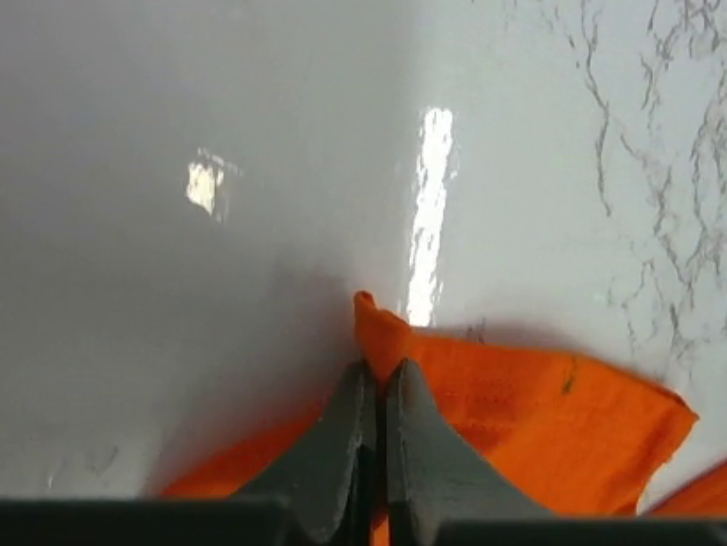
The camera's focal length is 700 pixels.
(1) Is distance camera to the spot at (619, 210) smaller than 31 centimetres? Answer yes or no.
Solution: yes
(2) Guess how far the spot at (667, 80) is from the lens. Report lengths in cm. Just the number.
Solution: 17.3
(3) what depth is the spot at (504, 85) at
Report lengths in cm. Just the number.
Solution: 14.8
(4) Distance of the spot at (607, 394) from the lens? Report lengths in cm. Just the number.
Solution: 20.2
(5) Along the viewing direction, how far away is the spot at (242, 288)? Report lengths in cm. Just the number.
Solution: 13.4
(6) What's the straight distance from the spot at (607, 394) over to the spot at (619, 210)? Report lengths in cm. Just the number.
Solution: 5.7
